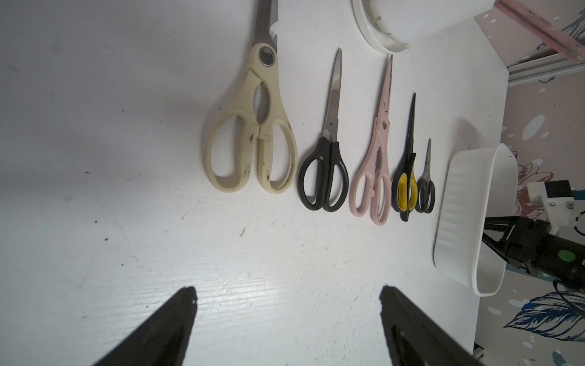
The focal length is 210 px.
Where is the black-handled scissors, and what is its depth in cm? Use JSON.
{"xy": [326, 154], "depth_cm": 21.9}
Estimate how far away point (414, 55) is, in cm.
31.2
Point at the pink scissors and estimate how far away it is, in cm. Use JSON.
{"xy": [374, 165], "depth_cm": 27.0}
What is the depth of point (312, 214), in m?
0.226
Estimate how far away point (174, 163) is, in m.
0.154
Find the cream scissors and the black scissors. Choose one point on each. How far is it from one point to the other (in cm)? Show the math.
Cream scissors: at (263, 62), depth: about 17.4 cm
Black scissors: at (425, 203), depth: about 34.2 cm
Gap in the image plane: about 28.2 cm
Depth gap = 34.2 - 17.4 = 16.8 cm
Distance = sqrt(gap in the image plane^2 + depth gap^2) = sqrt(28.2^2 + 16.8^2) = 32.8 cm
